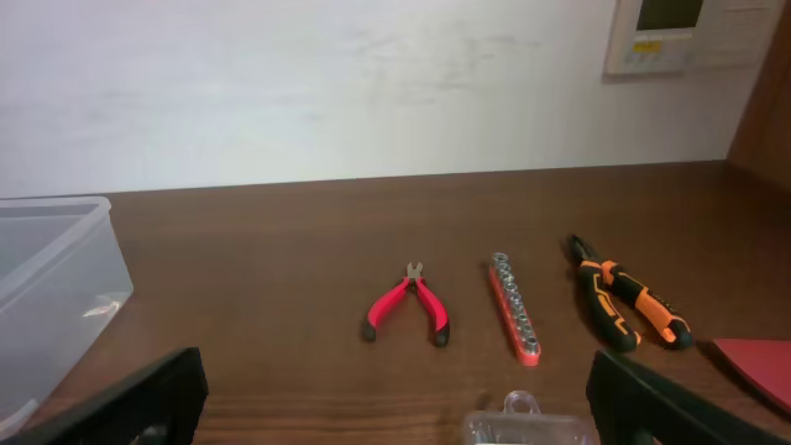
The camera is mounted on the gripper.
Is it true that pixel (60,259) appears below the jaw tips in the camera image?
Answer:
no
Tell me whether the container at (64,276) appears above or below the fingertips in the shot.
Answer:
above
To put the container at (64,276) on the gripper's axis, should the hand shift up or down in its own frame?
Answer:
down
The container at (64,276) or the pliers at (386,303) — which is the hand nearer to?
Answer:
the pliers
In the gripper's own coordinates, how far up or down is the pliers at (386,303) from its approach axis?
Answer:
down 14.0 cm
